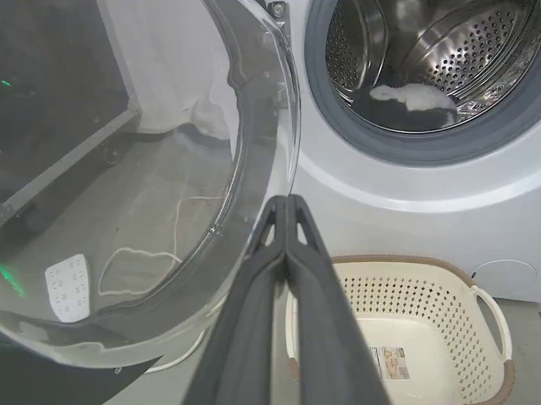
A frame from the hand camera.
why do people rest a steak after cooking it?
Resting lets the juices settle back into the meat so it stays moist when cut.

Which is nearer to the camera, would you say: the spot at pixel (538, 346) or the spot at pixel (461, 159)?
The spot at pixel (461, 159).

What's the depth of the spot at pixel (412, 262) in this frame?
542 mm.

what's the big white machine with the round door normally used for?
washing clothes

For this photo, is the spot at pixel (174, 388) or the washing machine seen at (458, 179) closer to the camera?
The washing machine seen at (458, 179).

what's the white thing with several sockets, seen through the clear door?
It's a power strip.

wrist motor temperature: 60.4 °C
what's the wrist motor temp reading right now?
The wrist motor temperature is 60.4 °C.

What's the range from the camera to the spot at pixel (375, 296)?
597 mm.

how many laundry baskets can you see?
There is one laundry basket.

